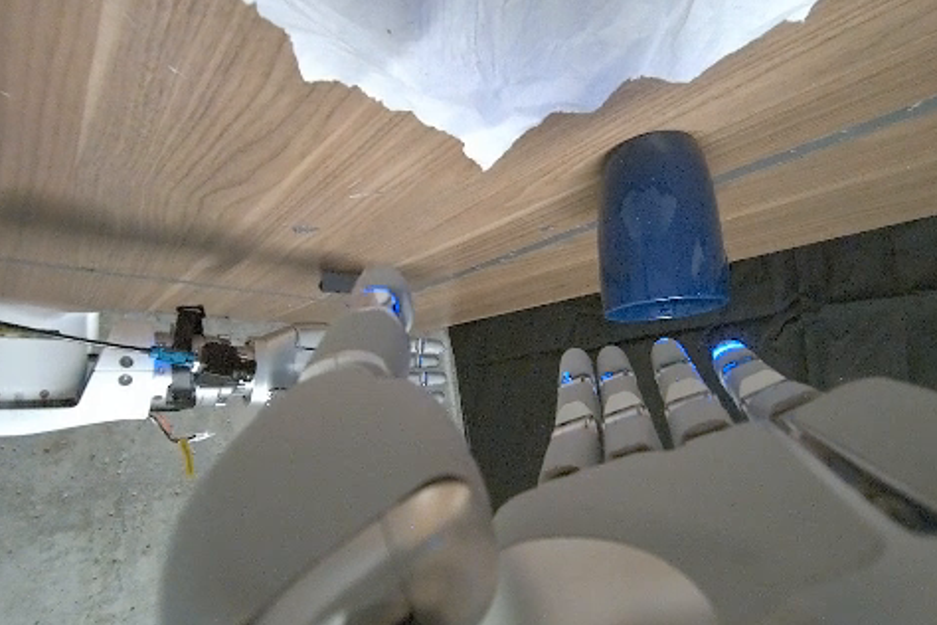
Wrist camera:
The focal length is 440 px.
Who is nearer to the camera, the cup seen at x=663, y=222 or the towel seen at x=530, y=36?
the towel
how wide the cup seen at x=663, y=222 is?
8 cm
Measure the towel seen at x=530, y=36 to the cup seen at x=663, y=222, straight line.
13 cm
